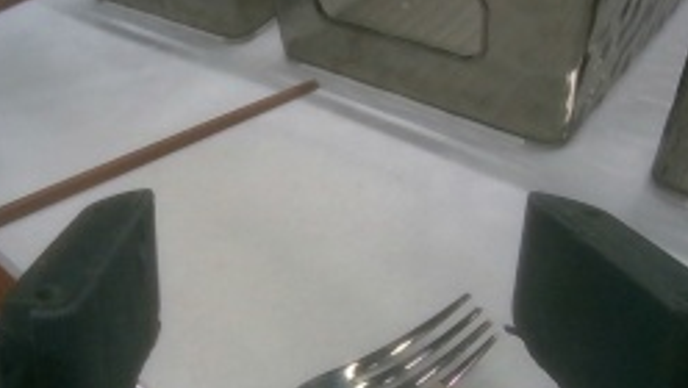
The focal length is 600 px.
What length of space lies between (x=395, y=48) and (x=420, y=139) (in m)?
0.041

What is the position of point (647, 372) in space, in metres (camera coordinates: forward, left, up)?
(0.074, -0.035, -0.021)

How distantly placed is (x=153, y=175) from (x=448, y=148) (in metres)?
0.127

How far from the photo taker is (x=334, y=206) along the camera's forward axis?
23.6 cm

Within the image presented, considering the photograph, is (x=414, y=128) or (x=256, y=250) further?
(x=414, y=128)

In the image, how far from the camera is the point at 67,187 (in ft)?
0.854

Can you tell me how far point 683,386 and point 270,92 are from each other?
24.6 cm

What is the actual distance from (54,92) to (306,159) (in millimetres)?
162

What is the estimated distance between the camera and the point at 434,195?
235 mm

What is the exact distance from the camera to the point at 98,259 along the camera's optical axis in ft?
0.236

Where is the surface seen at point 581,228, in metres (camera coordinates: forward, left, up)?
(0.088, -0.033, -0.005)

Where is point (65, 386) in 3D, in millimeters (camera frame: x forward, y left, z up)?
(63, 30, -21)

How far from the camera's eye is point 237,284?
0.700ft

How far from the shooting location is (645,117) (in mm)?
253

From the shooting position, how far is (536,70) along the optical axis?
0.224 m

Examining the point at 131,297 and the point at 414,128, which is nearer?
the point at 131,297

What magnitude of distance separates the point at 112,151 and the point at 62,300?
0.229m

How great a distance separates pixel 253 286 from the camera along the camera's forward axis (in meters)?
0.212

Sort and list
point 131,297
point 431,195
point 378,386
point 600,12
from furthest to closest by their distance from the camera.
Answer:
point 431,195, point 600,12, point 378,386, point 131,297

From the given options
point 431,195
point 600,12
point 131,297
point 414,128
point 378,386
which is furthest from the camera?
point 414,128

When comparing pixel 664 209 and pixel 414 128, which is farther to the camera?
pixel 414 128

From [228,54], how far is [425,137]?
12.9 cm

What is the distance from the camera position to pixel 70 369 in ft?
0.205
